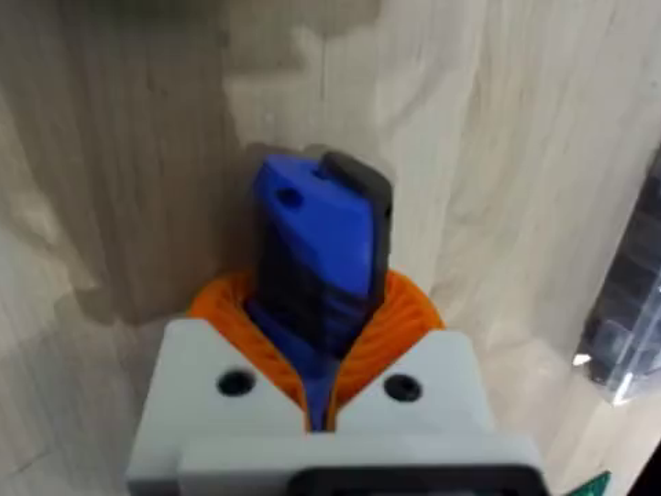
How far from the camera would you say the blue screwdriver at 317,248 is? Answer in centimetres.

The blue screwdriver at 317,248 sits about 15.6 cm away.

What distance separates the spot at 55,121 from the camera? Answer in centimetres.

Maybe 13.1 cm.

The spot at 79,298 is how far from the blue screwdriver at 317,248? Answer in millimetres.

About 81 mm, straight-line.

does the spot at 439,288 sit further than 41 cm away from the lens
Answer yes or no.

No.

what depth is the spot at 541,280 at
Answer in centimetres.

About 27.8 cm from the camera.

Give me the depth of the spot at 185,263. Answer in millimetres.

Around 174 mm.

